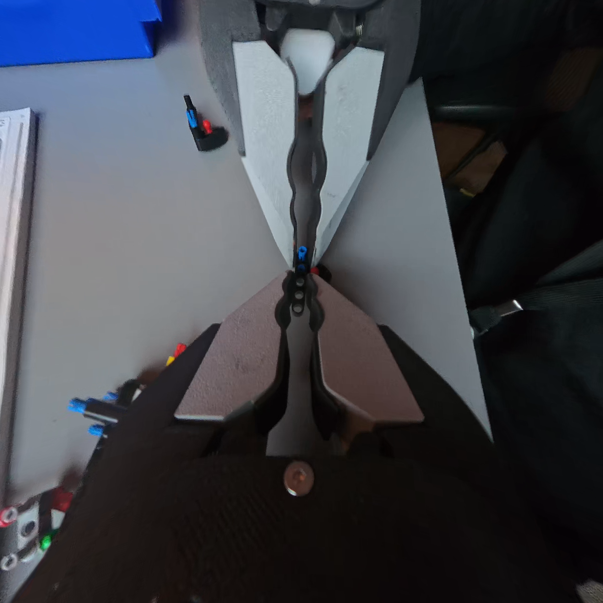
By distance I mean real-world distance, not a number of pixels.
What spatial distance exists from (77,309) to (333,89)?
186 millimetres

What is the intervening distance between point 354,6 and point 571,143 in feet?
0.577

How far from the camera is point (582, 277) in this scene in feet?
0.456

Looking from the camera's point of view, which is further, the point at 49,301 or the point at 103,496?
the point at 49,301

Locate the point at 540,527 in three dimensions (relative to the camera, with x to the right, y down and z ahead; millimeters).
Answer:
(187, 177, 198)

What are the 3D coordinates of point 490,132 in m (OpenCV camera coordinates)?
(0.648, -0.580, 0.870)

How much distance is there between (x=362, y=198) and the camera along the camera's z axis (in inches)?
7.31

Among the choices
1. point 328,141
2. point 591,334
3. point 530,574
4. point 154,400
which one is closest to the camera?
point 530,574

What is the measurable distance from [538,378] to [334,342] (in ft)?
0.522

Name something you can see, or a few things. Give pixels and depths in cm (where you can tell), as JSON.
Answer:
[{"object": "short black beam", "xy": [298, 296]}, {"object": "grey table", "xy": [130, 261], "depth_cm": 16.6}, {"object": "red pin", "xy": [315, 270]}, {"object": "blue box", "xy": [75, 29], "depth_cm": 19.3}, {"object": "blue pin", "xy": [302, 253], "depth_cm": 14.9}]

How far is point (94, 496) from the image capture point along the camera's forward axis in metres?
0.051

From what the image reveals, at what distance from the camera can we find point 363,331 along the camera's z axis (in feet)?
0.303

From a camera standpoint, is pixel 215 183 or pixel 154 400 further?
pixel 215 183

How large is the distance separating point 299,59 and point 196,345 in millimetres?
141

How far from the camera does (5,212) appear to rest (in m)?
0.167

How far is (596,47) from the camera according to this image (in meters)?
0.222

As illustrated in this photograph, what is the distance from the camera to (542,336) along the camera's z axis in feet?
0.509

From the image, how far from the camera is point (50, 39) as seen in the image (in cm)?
19.7
